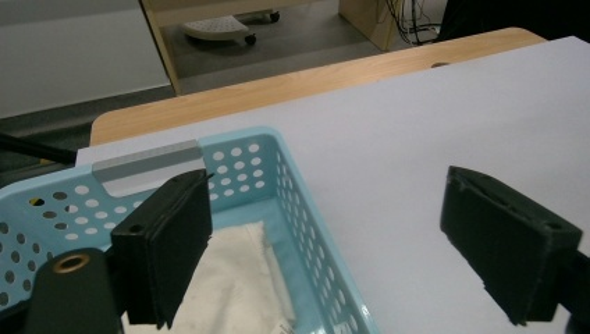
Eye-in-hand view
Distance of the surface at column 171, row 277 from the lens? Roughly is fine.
72 millimeters

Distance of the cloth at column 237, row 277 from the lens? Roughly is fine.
218 millimeters

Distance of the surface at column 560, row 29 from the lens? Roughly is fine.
1004 millimeters

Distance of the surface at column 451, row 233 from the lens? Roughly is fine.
87 millimeters

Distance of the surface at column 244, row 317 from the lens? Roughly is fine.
207 millimeters

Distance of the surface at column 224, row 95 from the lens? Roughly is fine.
456 millimeters

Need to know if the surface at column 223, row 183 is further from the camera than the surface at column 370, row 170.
no

